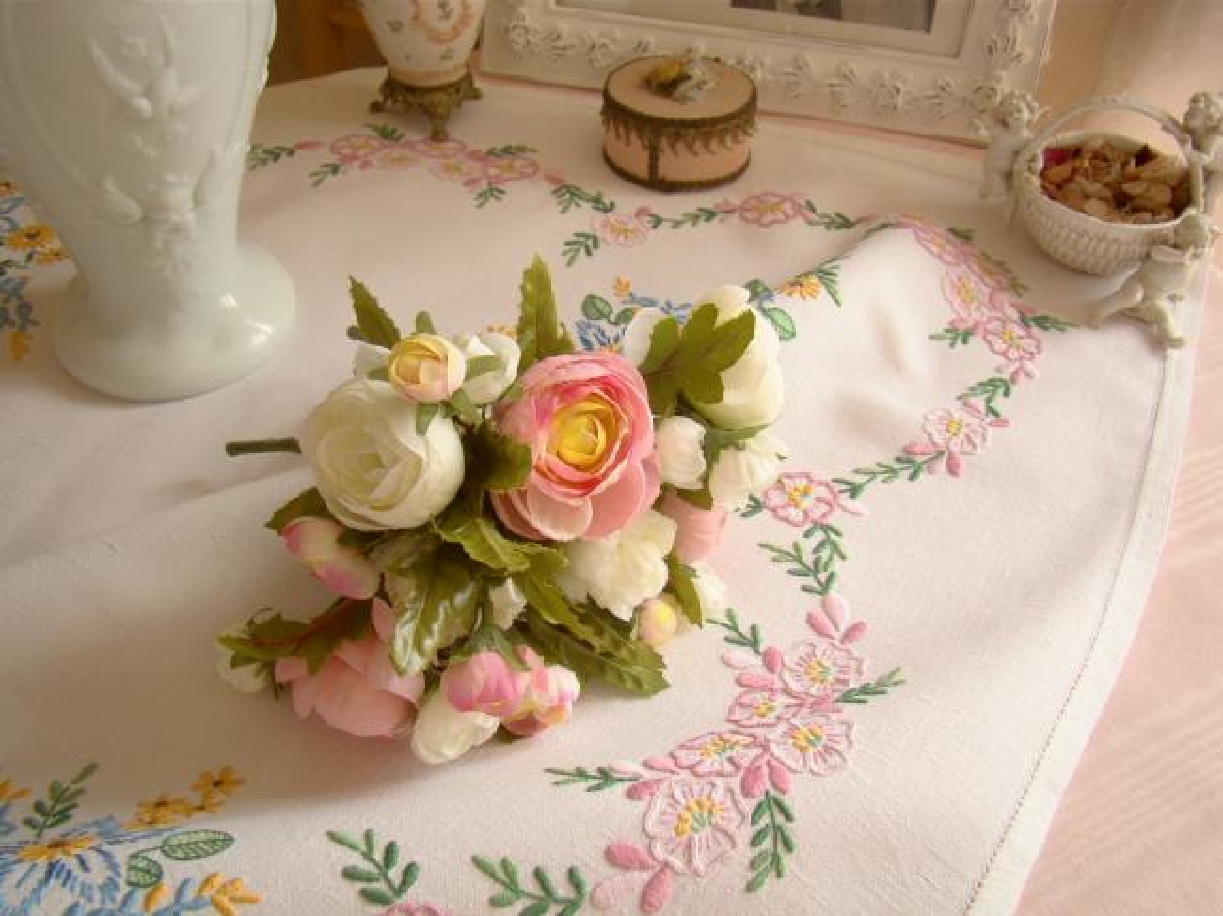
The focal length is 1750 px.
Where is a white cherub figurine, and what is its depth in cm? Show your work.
Pixel: (1159, 281)
Edges: (1097, 326), (1208, 219)
Apparent span = sqrt((1208 - 1097)^2 + (326 - 219)^2) = 154 px
True span: about 8.0 cm
Depth = focal length * true span / apparent span = 1750 * 8.0 / 154 = 90.9 cm
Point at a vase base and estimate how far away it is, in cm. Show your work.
Pixel: (179, 337)
Edges: (63, 365), (294, 311)
Apparent span = sqrt((294 - 63)^2 + (365 - 311)^2) = 237 px
True span: about 11.7 cm
Depth = focal length * true span / apparent span = 1750 * 11.7 / 237 = 86.4 cm
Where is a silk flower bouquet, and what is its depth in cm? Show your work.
Pixel: (512, 518)
Edges: (241, 687), (772, 337)
Apparent span = sqrt((772 - 241)^2 + (687 - 337)^2) = 636 px
True span: about 24.4 cm
Depth = focal length * true span / apparent span = 1750 * 24.4 / 636 = 67.1 cm
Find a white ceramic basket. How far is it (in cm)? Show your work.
Pixel: (1080, 226)
Edges: (1045, 251), (1167, 113)
Apparent span = sqrt((1167 - 1045)^2 + (251 - 113)^2) = 184 px
True span: about 9.8 cm
Depth = focal length * true span / apparent span = 1750 * 9.8 / 184 = 93.2 cm
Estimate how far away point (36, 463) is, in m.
0.826
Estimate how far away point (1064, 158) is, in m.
0.970
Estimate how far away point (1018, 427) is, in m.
0.861
